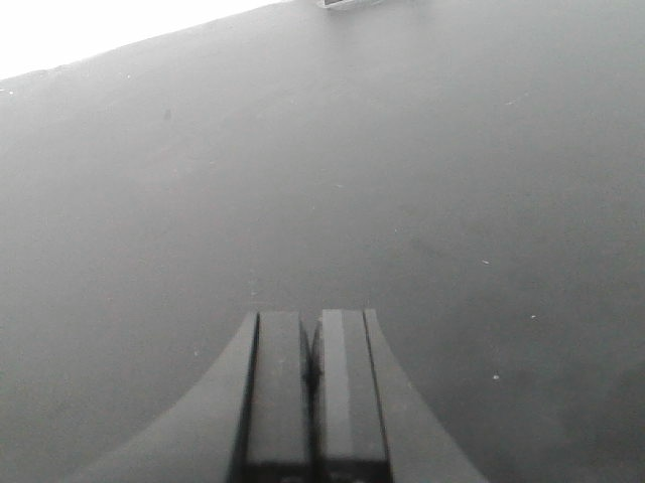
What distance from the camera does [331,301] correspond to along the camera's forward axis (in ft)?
0.897

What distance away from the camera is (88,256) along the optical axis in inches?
14.19

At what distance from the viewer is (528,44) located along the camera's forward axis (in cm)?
47.2

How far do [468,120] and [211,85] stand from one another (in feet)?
1.026

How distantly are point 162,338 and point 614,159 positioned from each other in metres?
0.294

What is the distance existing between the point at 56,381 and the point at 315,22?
0.556 metres

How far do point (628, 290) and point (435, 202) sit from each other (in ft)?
0.384

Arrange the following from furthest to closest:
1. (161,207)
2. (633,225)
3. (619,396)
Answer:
1. (161,207)
2. (633,225)
3. (619,396)

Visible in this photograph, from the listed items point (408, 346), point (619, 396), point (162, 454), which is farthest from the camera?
point (408, 346)

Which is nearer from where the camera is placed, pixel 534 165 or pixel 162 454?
pixel 162 454

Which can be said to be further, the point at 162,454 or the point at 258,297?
the point at 258,297

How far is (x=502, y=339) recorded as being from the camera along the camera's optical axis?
0.757 feet

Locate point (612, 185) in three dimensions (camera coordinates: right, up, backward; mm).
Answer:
(178, 20, -294)

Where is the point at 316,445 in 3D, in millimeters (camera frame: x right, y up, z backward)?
(1, -36, -79)

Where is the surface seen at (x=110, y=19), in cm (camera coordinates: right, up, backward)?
(-30.7, 30.7, -76.8)

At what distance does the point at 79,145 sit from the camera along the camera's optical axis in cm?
52.3

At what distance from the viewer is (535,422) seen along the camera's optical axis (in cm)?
19.8

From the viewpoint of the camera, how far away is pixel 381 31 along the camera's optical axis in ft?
1.937

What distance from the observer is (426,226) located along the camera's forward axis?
0.303 metres

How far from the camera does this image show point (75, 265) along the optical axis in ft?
1.165

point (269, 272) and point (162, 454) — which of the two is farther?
point (269, 272)

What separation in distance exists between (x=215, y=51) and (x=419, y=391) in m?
0.569

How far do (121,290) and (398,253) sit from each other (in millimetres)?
178
